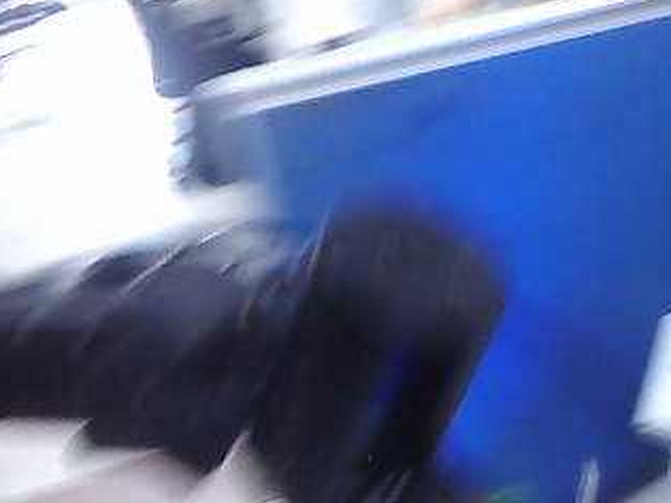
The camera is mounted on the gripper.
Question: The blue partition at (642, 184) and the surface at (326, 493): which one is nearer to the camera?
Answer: That's the surface at (326, 493).

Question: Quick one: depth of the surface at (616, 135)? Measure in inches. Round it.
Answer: Somewhere near 26 inches.

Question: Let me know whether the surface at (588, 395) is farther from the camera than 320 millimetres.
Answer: yes

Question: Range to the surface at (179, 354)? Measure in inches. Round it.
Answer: The surface at (179, 354) sits about 13 inches away.

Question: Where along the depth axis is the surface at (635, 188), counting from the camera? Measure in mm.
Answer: It's 688 millimetres away.

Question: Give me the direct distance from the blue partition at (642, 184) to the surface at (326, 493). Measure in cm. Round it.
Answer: It comes to 45 centimetres.

